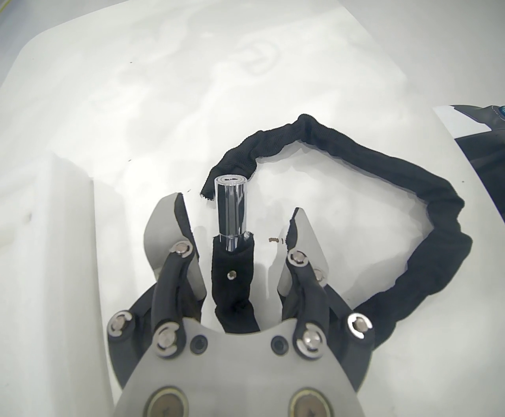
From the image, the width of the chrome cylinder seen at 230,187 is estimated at 1.6 cm.
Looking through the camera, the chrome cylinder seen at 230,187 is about 9.9 cm away.
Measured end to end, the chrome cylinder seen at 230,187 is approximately 4.3 cm.
